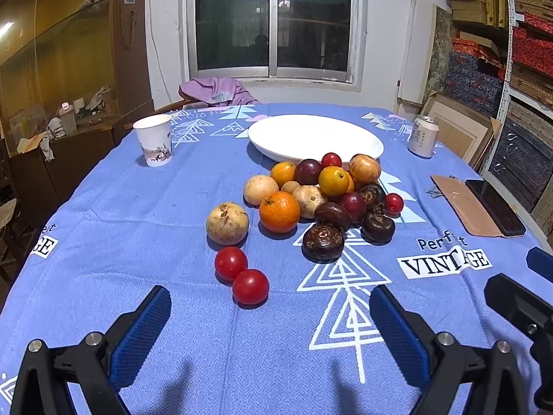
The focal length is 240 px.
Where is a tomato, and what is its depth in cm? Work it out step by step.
Position in the image: (230, 262)
Opposite edges: (217, 274), (242, 251)
Span in pixels = √((242 - 217)² + (274 - 251)²) = 34 px
Real span ≈ 3.1 cm
Distance = focal length · real span / span in pixels = 240 · 3.1 / 34 = 21.9 cm
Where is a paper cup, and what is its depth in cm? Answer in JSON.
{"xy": [154, 129], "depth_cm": 35.9}
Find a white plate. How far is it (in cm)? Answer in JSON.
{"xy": [293, 138], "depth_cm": 48.3}
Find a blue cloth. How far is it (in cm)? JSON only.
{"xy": [300, 377], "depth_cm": 15.0}
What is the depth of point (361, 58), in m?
1.263
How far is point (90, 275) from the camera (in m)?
0.210
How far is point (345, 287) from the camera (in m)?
0.215
